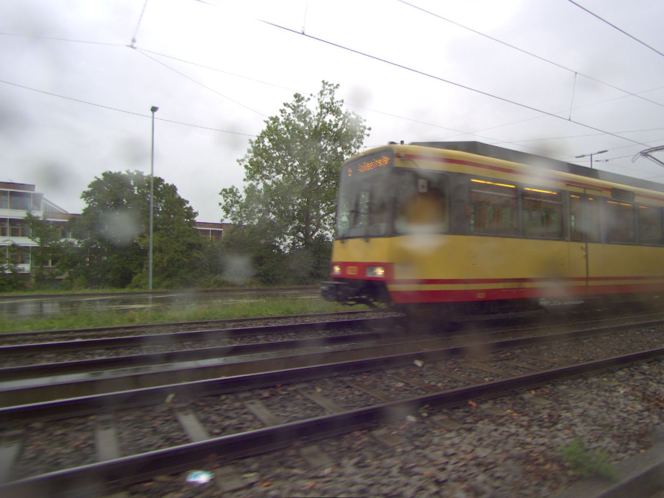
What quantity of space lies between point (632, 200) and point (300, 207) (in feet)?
64.6

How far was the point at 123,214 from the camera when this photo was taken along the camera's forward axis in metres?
32.2

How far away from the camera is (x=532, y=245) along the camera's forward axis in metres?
9.17

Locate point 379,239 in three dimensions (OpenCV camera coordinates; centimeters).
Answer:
(101, -19, 870)

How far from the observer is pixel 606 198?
10928 millimetres

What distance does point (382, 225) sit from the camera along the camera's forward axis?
994 centimetres

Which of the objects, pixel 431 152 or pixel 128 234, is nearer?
pixel 431 152

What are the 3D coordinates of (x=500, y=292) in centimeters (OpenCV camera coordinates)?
(350, 88, 856)

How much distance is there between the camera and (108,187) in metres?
32.7

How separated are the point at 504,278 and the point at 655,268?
22.8 feet

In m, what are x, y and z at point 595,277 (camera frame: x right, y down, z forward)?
(6.68, 0.68, 10.47)

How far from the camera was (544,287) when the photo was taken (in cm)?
936

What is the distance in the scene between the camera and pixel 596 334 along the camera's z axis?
811cm

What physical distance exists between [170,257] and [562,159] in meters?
20.8

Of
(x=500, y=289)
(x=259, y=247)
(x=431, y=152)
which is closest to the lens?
(x=431, y=152)

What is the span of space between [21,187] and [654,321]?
3143 inches

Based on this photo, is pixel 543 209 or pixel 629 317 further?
pixel 629 317

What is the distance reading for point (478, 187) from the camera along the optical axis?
8.33m

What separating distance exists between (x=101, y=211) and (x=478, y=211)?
3091 cm

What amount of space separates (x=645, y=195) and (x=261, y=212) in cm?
2299

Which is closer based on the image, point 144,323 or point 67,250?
point 144,323

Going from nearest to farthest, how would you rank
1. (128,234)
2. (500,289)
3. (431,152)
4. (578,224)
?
(431,152) < (500,289) < (578,224) < (128,234)

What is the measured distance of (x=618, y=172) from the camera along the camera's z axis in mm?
11662
